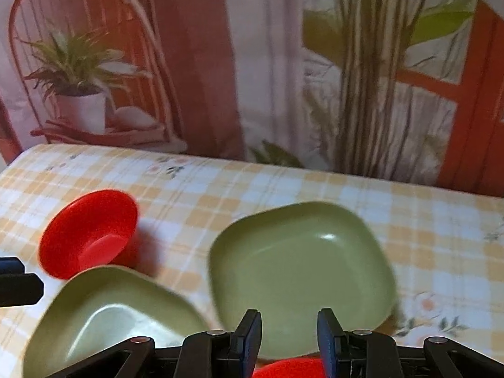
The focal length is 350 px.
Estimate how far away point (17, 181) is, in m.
0.45
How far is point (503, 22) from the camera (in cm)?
25.9
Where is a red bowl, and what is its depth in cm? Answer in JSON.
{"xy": [92, 230], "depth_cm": 34.2}
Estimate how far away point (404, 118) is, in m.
0.39
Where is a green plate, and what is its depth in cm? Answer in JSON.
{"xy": [291, 262], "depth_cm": 31.8}
